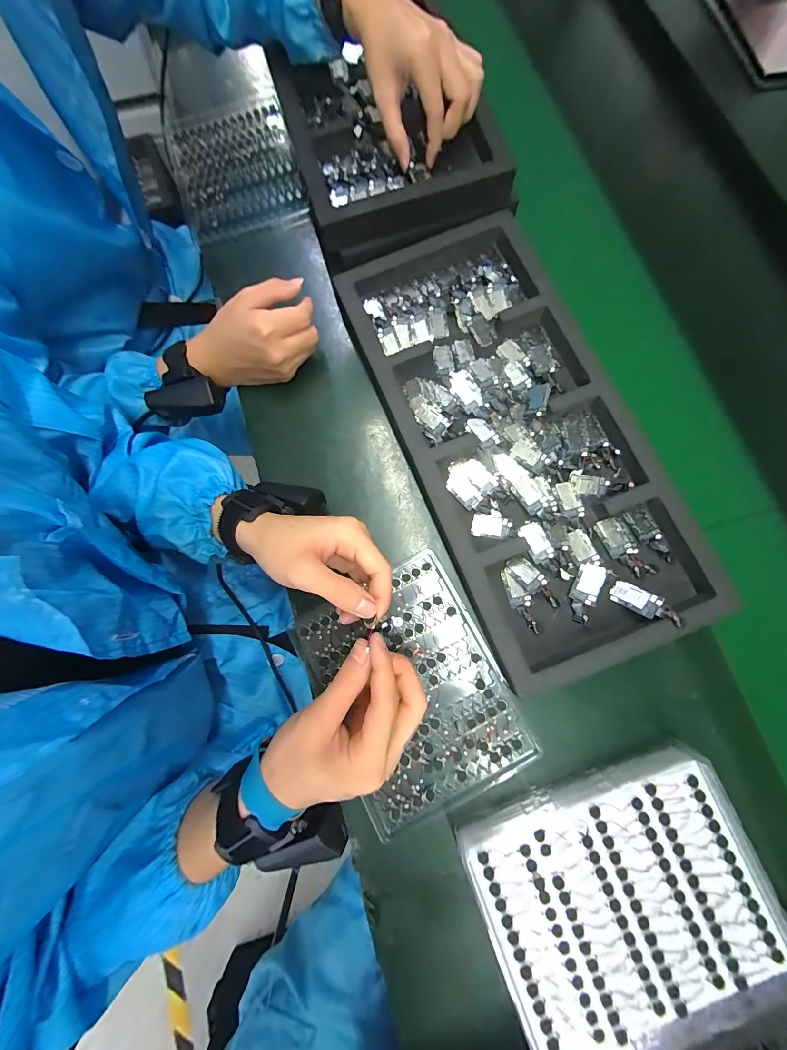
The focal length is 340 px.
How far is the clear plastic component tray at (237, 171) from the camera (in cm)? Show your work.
Opposite edges: (221, 113), (251, 230)
True size: about 16.4 cm
Size in pixels = sqrt((251 - 221)^2 + (230 - 113)^2) = 121 px
Depth = focal length * true size / size in pixels = 340 * 16.4 / 121 = 46.1 cm
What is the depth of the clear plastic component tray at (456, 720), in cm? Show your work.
Opposite edges: (394, 568), (502, 783)
True size: about 23.5 cm
Size in pixels = sqrt((502 - 394)^2 + (783 - 568)^2) = 241 px
Depth = focal length * true size / size in pixels = 340 * 23.5 / 241 = 33.2 cm
